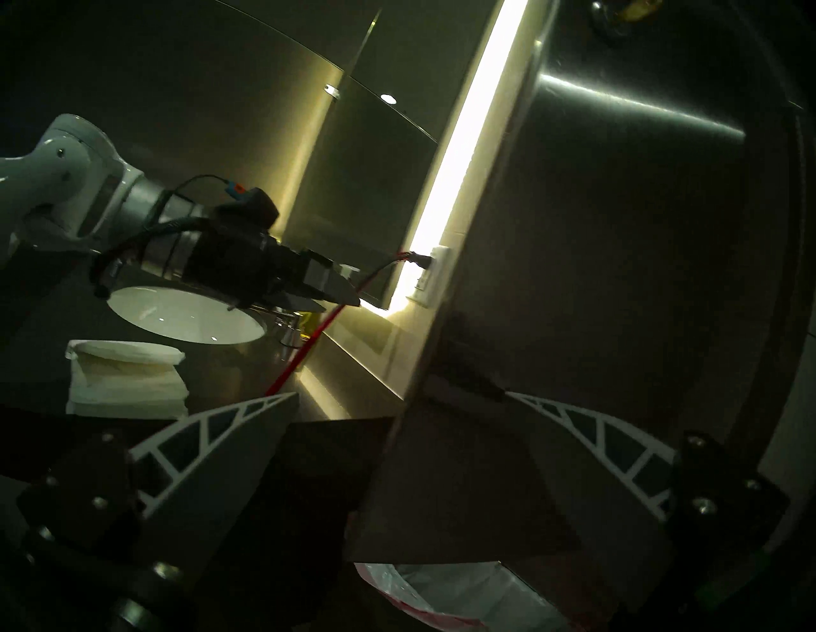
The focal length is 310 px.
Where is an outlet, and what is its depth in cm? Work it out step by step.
Pixel: (429, 286)
Endpoints: (421, 304), (448, 247)
Size in the image = √((448 - 421)² + (304 - 247)²) = 63 px
Real size ≈ 11.8 cm
Distance = focal length × real size / size in the image = 310 × 11.8 / 63 = 58.1 cm
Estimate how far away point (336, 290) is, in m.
0.29
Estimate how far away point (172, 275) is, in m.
0.24
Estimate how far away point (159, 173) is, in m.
0.88
